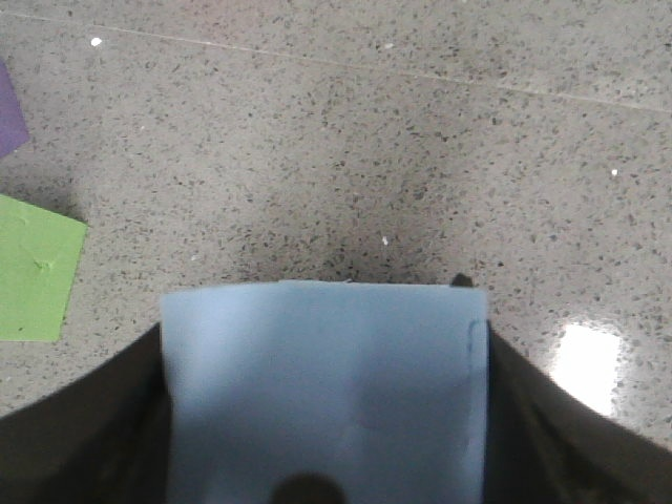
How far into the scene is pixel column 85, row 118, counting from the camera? Roughly 11 inches.
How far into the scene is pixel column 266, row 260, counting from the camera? Roughly 9 inches.
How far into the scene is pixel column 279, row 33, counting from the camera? Roughly 10 inches.
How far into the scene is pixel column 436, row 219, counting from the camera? Roughly 9 inches.
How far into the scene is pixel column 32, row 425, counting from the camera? Roughly 3 inches.
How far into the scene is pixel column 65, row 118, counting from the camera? Roughly 11 inches.
